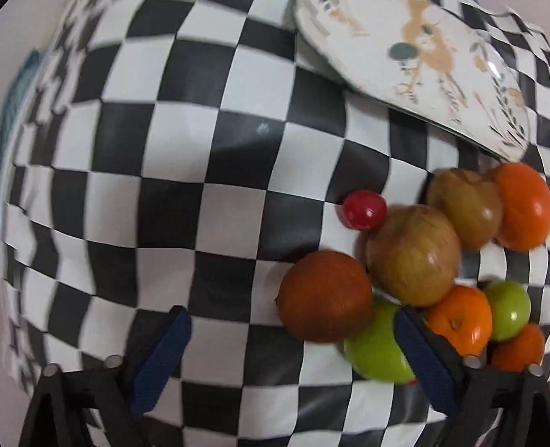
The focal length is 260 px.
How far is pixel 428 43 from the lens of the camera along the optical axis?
185mm

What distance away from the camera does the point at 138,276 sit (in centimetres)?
16.3

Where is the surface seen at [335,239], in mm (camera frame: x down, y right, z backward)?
(11, 42, -174)

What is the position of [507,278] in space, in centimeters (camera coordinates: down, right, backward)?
(5.4, 23.5, -17.7)

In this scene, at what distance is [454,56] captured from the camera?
0.19 metres

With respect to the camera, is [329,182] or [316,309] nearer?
[316,309]

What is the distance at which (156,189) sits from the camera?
0.15 m

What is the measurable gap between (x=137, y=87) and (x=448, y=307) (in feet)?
0.91

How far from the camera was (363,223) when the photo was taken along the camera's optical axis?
0.17 metres

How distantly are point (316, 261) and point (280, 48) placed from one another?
147 millimetres

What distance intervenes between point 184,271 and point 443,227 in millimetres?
174

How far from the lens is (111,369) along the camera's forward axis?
0.06 m

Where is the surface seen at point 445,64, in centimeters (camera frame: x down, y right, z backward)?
(-17.4, 17.7, -19.0)

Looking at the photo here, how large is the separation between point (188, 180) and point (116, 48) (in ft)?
0.53

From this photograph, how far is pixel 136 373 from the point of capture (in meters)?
0.07

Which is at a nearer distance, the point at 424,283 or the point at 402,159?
the point at 424,283

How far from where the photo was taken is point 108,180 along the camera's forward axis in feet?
0.49

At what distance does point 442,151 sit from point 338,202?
0.373ft

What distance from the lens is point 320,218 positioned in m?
0.17

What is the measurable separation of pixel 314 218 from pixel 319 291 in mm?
50
